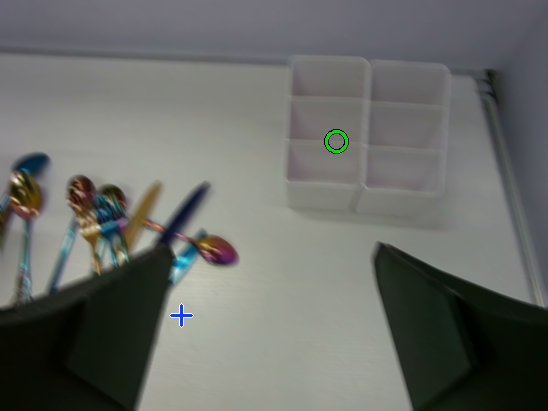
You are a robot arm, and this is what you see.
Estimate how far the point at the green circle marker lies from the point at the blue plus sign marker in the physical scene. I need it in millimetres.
309
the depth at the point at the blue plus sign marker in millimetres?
408
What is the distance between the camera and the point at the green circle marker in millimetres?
476
